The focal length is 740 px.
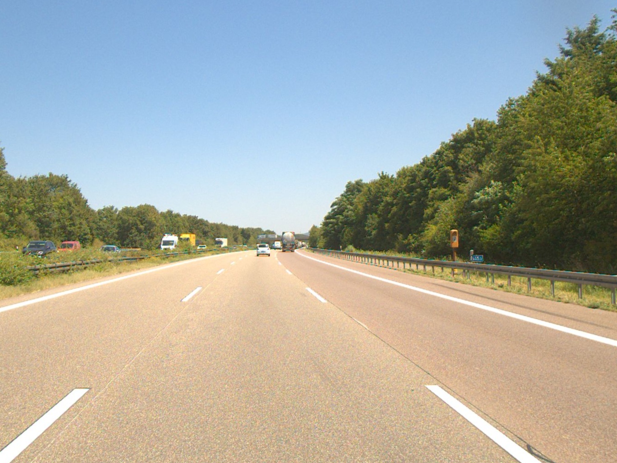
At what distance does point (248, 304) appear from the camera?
61.0 ft

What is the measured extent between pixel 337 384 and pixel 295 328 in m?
5.33

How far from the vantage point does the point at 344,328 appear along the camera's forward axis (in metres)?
13.5

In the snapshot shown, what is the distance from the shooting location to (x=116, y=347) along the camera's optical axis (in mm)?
10661

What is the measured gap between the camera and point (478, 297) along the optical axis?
21.9 metres

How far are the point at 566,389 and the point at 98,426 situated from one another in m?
4.96

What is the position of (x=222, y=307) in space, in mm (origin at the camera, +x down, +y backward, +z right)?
(1748, -17826, -2104)

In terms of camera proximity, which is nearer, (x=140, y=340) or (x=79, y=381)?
(x=79, y=381)

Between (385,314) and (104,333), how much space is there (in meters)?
6.45

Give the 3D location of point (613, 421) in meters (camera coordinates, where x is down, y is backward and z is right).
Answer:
(1.59, -6.64, 2.67)

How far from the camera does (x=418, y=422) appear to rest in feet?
21.1

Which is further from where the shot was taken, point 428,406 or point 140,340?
point 140,340

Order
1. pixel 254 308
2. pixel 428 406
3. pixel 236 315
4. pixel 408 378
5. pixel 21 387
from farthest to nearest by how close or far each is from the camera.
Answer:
pixel 254 308 → pixel 236 315 → pixel 408 378 → pixel 21 387 → pixel 428 406

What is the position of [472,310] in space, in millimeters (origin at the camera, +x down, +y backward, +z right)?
(1770, -17560, 3841)

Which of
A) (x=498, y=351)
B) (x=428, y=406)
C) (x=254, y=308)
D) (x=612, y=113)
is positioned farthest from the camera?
(x=612, y=113)

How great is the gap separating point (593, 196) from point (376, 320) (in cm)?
1990

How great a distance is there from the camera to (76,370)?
8.71 metres

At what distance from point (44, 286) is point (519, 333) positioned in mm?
16164

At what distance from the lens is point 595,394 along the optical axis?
25.8 ft

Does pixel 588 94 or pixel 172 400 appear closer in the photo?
pixel 172 400

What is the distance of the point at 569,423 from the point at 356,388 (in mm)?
2268

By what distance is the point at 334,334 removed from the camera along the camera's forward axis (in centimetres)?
1264

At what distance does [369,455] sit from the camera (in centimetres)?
540
